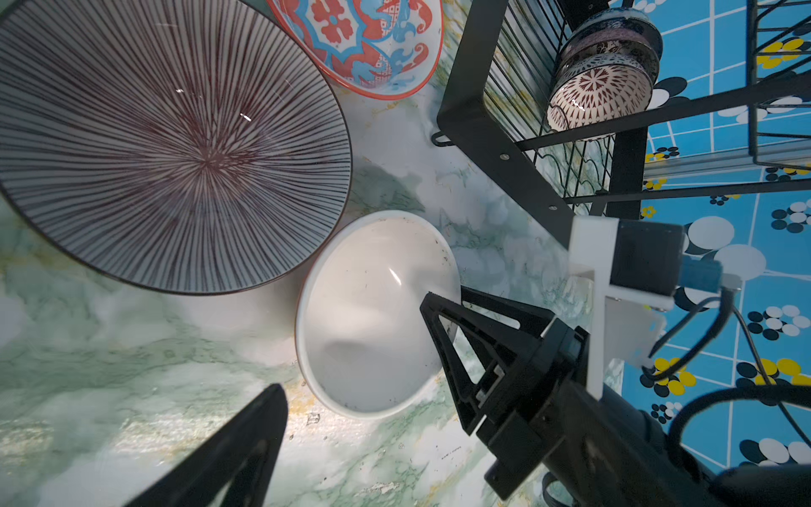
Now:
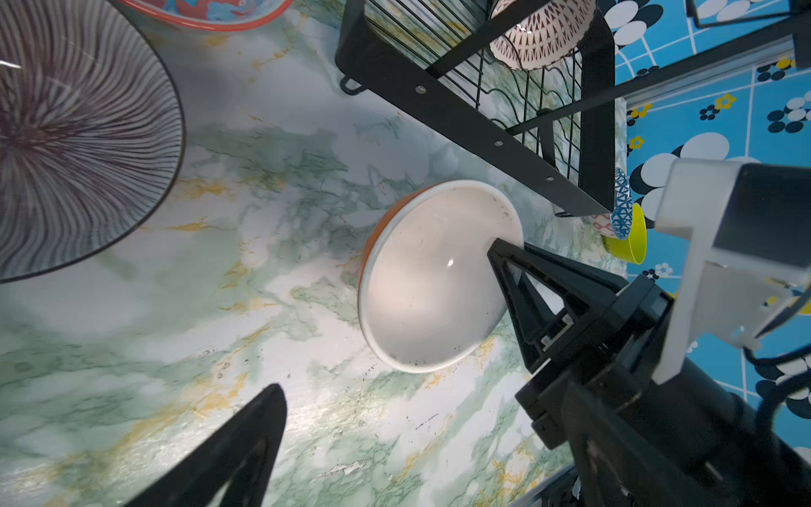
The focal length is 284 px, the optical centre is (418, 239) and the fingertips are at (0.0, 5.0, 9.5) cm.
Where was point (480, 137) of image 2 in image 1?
[539, 200]
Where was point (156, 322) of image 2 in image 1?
[266, 327]
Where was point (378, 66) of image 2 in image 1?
[474, 131]
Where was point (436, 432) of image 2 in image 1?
[457, 464]
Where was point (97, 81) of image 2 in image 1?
[279, 122]
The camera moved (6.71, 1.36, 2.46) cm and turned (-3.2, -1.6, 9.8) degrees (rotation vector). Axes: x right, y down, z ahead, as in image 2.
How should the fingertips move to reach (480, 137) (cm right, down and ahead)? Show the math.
Same point in image 1: (539, 200)
Lens distortion: small
Without the rotation = (539, 200) rotated by (3.2, 1.6, -9.8) degrees = (540, 162)
Shift in x = 540 - 480 = 60 px
Pixels from centre = 540 - 418 = 122 px
Depth = (focal length * move right - pixels from centre * move ahead) / shift = (284 * 6.71 - 122 * 2.46) / 60 = (1905.64 - 300.12) / 60 = 1605.52 / 60 = 26.8 cm
Right of the camera ~ 5.8 cm
Down from the camera ~ -8.9 cm
From the fingertips = (right, down, depth) - fingertips = (5.8, -8.9, 26.8) - (0.0, 5.0, 9.5) = (5.8, -13.9, 17.3) cm
Between the fingers? no
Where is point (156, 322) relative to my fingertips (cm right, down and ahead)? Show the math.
Same point in image 1: (266, 327)
Lens distortion: small
Without the rotation = (266, 327) rotated by (3.2, 1.6, -9.8) degrees = (294, 332)
Shift in x = 294 - 156 = 138 px
Pixels from centre = 294 - 418 = -124 px
Depth = (focal length * move right - pixels from centre * move ahead) / shift = (284 * 6.71 - (-124) * 2.46) / 138 = (1905.64 - (-305.04)) / 138 = 2210.68 / 138 = 16.0 cm
Right of the camera ~ -14.8 cm
Down from the camera ~ 4.4 cm
From the fingertips = (right, down, depth) - fingertips = (-14.8, 4.4, 16.0) - (0.0, 5.0, 9.5) = (-14.8, -0.6, 6.5) cm
Between the fingers? no
